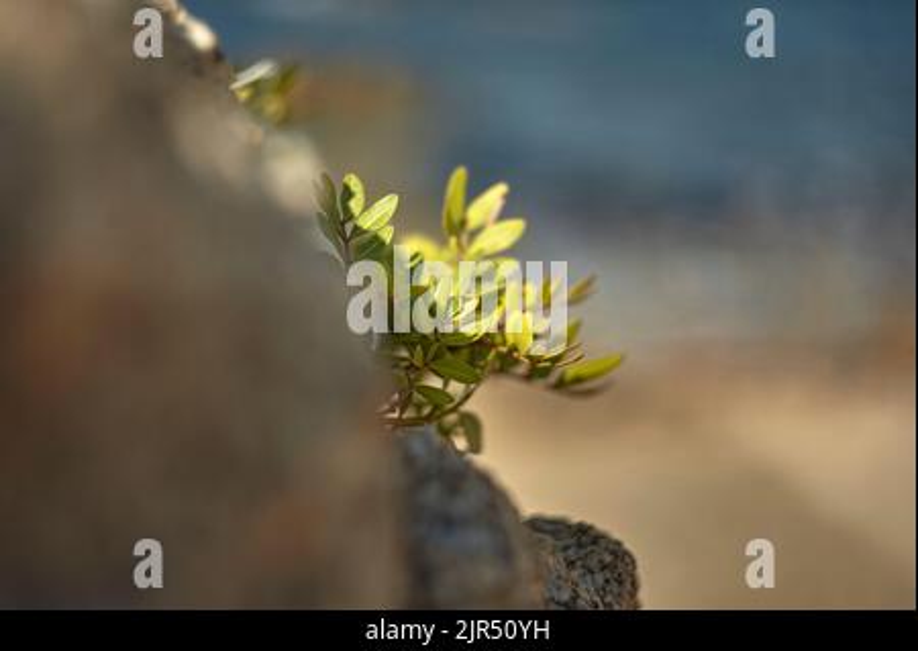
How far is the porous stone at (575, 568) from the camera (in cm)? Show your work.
Edges: (524, 519), (640, 607)
True size ~ 5.6 cm
Size in pixels = sqrt((640 - 524)**2 + (607 - 519)**2) = 146 px
Focal length ~ 2430 px
Distance from the camera = focal length * true size / size in pixels = 2430 * 5.6 / 146 = 93.2 cm
